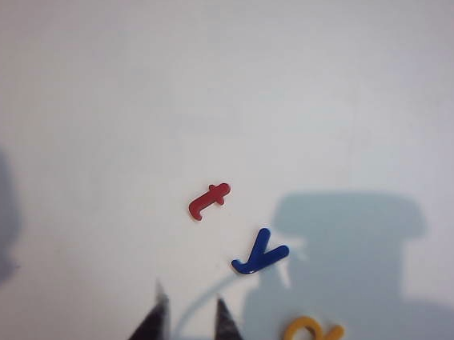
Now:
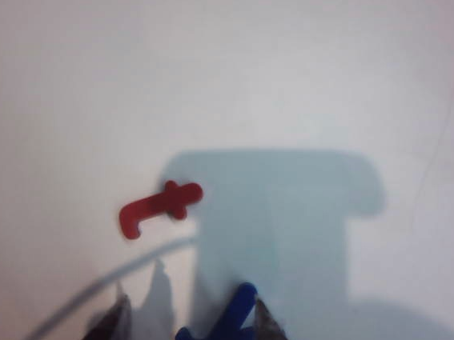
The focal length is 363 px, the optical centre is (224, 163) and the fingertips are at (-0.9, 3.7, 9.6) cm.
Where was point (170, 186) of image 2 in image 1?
[211, 187]
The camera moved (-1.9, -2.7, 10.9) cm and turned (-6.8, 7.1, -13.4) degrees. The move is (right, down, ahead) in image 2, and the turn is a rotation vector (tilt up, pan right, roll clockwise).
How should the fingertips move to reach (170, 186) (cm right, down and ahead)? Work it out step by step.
Same point in image 1: (211, 187)
Lens distortion: small
Without the rotation = (211, 187) rotated by (6.8, -7.1, 13.4) degrees = (166, 135)
Disparity in y = 135 - 186 = -51 px
Pixels from centre = 135 - 163 = -28 px
Depth = (focal length * move down - pixels from centre * move ahead) / disparity = (363 * (-2.7) - (-28) * 10.9) / (-51) = (-980.1 - (-305.2)) / (-51) = -674.9 / (-51) = 13.2 cm
Right of the camera = (x - centre x) * depth / focal length = (170 - 224) * 13.2 / 363 = -2.0 cm
Down from the camera = (y - centre y) * depth / focal length = (186 - 163) * 13.2 / 363 = 0.8 cm
From the fingertips = (right, down, depth) - fingertips = (-2.0, 0.8, 13.2) - (-0.9, 3.7, 9.6) = (-1.1, -2.9, 3.6) cm
Is that point where the fingertips would close? no
